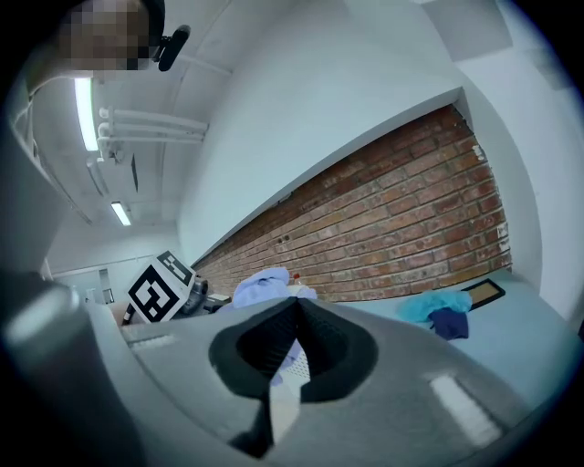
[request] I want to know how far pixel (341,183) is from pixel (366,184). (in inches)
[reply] 4.5 in
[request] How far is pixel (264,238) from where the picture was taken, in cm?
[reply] 102.9 cm, roughly.
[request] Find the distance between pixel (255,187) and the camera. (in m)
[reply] I'd say 0.809 m.
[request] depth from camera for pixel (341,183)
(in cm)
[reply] Maybe 61.5 cm.
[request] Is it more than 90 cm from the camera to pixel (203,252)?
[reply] Yes.
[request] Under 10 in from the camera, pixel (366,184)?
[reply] No.
